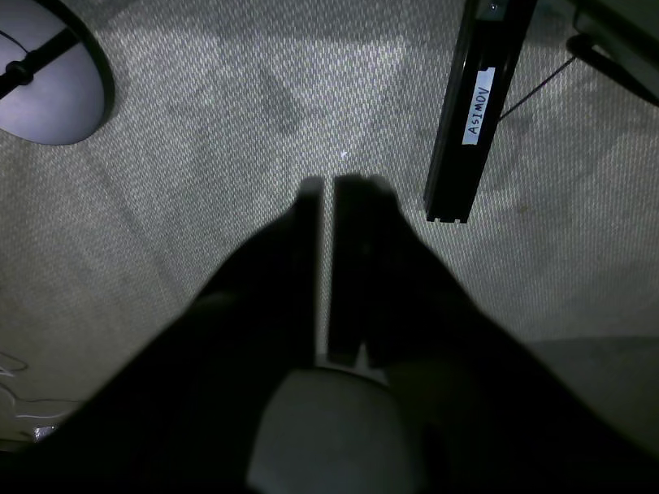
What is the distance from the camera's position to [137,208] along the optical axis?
2.205 ft

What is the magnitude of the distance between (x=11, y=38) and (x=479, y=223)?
2.043ft

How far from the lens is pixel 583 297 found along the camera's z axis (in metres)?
0.697

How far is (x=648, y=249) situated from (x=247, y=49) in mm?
612

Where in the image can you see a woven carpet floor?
(240, 104)

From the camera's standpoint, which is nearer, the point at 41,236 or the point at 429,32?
the point at 429,32

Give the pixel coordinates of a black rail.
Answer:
(476, 104)

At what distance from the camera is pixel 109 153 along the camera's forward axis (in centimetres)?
61.3

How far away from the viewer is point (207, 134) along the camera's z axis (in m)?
0.579

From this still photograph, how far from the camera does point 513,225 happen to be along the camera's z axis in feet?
2.041

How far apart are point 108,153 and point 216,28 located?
247 millimetres

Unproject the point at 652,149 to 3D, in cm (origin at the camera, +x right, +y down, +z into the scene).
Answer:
(39.7, -11.9, 52.1)

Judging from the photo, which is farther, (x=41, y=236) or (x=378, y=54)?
(x=41, y=236)

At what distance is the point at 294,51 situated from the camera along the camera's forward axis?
49.4cm

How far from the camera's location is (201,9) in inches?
18.71

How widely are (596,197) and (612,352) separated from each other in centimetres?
35.5

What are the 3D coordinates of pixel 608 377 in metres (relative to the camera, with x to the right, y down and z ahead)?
(0.529, 0.247, 0.817)

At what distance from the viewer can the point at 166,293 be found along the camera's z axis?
2.572 ft

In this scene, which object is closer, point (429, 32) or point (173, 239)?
point (429, 32)
